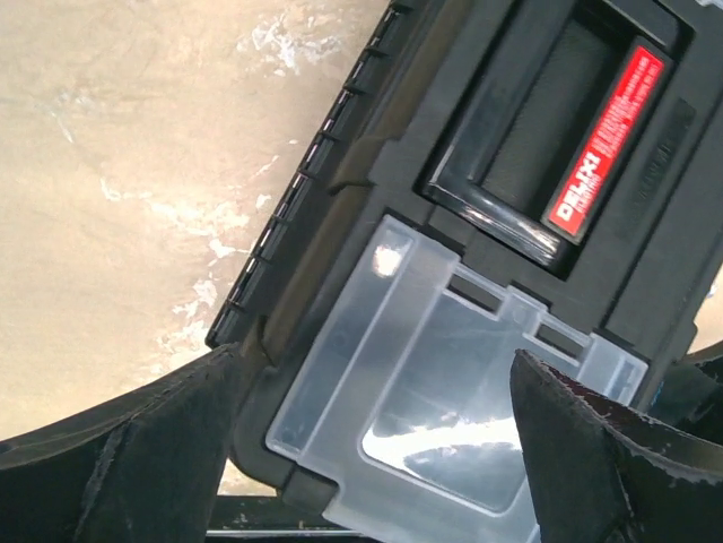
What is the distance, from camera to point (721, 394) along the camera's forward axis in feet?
1.015

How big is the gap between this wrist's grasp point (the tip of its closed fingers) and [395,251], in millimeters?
56

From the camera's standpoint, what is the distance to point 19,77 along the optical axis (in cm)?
35.8

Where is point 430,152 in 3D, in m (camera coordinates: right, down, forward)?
(0.028, -0.048, 0.194)

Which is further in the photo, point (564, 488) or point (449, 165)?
point (449, 165)

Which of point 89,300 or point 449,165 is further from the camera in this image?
point 89,300

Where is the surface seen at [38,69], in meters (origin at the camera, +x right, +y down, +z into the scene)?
(-0.225, -0.141, 0.359)

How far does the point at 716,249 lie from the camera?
0.688ft

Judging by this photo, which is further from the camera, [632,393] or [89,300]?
[89,300]

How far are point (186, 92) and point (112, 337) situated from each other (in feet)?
0.630

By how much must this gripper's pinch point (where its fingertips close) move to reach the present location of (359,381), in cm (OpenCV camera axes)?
(-0.5, 1.8, 4.5)

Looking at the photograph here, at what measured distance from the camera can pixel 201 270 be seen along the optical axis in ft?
1.260

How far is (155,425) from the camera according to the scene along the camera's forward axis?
95 mm

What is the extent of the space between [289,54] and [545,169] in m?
0.253

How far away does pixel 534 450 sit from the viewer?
0.116m

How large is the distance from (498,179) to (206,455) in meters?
0.150

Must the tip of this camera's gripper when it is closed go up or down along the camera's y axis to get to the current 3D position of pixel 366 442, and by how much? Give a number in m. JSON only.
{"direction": "down", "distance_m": 0.043}

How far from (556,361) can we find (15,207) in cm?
37.7

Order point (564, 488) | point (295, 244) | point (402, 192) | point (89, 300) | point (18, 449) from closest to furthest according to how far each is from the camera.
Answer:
point (18, 449) → point (564, 488) → point (402, 192) → point (295, 244) → point (89, 300)

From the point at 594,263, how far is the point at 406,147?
9.6cm

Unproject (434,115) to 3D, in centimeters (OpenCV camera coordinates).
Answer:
(2.9, -6.2, 19.3)

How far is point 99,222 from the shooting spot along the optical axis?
37.2cm

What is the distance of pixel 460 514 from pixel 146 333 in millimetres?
279

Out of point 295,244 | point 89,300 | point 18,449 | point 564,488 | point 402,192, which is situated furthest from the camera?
point 89,300

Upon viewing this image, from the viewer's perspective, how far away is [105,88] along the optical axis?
36.5 cm

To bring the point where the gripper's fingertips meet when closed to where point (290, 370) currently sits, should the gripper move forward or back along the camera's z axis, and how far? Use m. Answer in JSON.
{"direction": "forward", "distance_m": 0.042}

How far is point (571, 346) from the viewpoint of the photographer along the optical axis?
20.6 cm
